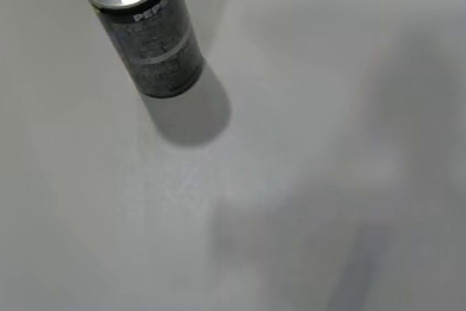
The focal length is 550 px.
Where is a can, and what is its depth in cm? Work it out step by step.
Location: (141, 13)
Edges: (104, 30), (184, 0)
Span in pixels = sqrt((184 - 104)**2 + (30 - 0)**2) = 85 px
True span ~ 5.0 cm
Depth = focal length * true span / span in pixels = 550 * 5.0 / 85 = 32.4 cm
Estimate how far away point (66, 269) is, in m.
0.37
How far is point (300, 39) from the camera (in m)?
0.38
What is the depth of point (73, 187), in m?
0.39
